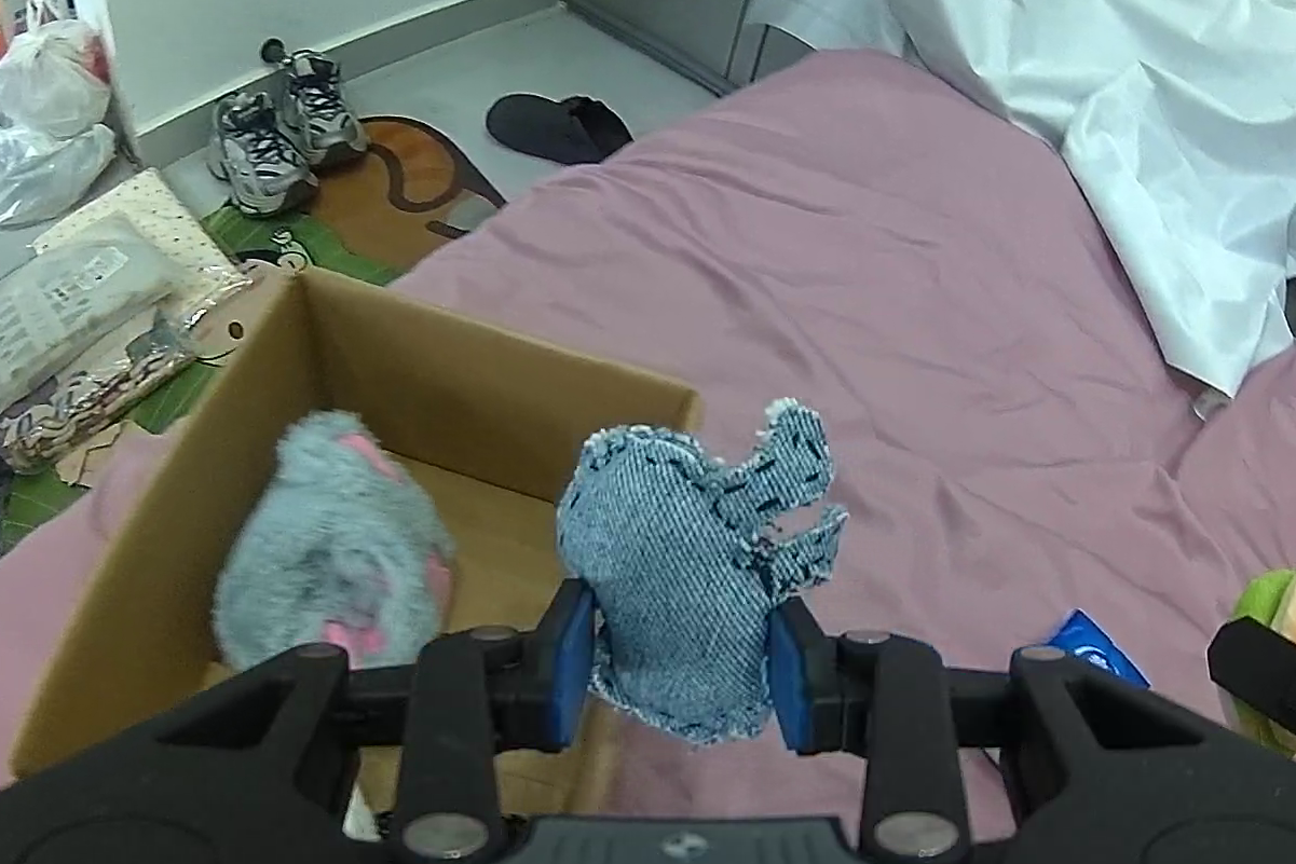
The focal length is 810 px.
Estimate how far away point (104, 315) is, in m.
0.794
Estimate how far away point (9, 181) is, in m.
0.877
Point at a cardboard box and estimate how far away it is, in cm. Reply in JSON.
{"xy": [490, 416], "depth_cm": 29.4}
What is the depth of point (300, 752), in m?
0.070
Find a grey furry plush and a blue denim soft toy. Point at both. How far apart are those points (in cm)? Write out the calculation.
Grey furry plush: pixel (341, 553), depth ~ 23.1 cm
Blue denim soft toy: pixel (682, 558), depth ~ 13.7 cm
Difference across the image ~ 10.7 cm
Depth difference = 23.1 - 13.7 = 9.4 cm
Total distance = sqrt(difference across the image**2 + depth difference**2) = sqrt(10.7**2 + 9.4**2) = 14.2 cm
